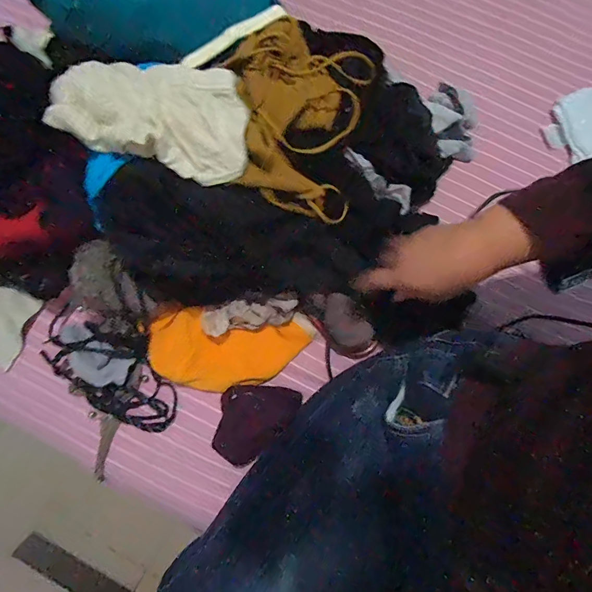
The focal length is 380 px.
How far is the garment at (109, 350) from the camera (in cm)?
51.0
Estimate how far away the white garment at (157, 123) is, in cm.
38.3
